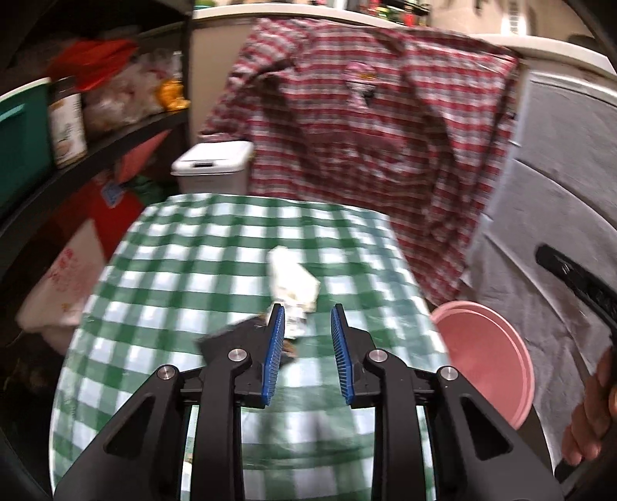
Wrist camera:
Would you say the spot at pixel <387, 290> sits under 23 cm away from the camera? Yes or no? no
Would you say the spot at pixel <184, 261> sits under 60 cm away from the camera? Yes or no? yes
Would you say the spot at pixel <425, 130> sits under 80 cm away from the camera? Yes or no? yes
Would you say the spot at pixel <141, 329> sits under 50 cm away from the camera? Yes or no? yes
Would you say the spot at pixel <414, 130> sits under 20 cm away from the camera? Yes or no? no
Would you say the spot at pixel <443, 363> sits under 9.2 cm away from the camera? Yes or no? no
